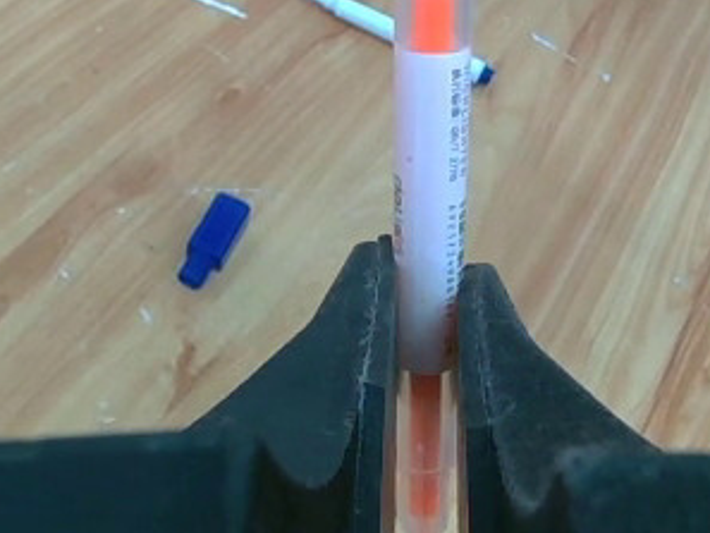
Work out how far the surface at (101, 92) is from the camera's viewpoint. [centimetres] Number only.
34.7
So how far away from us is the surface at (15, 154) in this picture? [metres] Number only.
0.328
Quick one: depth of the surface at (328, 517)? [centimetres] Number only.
7.3
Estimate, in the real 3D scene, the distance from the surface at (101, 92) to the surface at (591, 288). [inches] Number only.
7.7
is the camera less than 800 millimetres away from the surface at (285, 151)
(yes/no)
Yes.
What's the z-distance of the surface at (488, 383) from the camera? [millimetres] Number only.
95
